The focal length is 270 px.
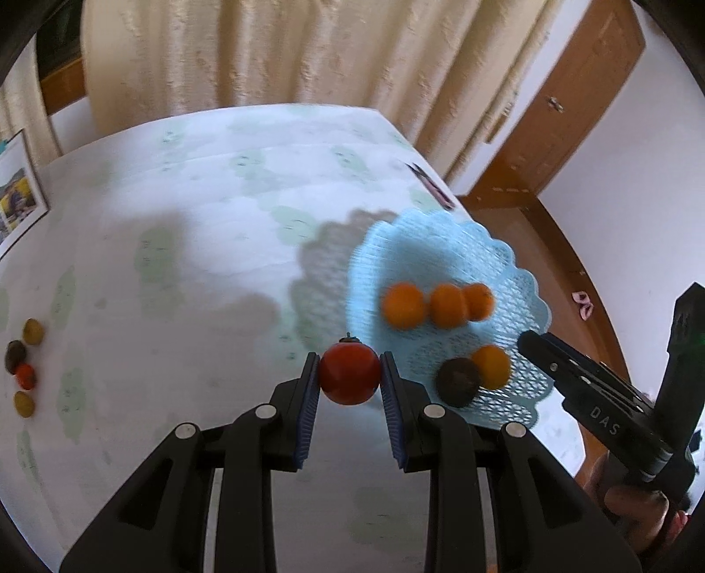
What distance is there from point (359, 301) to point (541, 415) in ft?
0.829

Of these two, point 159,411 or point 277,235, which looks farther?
point 277,235

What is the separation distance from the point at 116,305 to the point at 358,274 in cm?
21.7

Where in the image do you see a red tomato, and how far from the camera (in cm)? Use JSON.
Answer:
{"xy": [349, 373], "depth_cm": 11.0}

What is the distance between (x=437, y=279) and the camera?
267mm

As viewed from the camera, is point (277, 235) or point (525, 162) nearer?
point (277, 235)

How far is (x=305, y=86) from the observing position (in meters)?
0.477

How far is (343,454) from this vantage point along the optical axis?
0.175 meters

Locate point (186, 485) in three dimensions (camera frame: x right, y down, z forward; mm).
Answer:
(-38, 45, 42)

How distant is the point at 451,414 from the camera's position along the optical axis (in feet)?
0.236

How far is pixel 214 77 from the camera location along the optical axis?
1.429 feet

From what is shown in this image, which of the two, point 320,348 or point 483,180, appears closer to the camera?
point 320,348

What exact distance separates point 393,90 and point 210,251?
68.3 centimetres

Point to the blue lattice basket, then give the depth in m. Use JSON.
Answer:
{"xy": [445, 247], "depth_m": 0.262}

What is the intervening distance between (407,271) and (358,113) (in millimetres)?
350

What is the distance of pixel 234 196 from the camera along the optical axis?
26.3cm

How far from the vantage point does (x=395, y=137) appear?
16.11 inches

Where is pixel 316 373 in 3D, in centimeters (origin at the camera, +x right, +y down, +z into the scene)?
(-1.4, 3.4, 10.6)

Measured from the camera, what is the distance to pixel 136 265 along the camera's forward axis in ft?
0.650
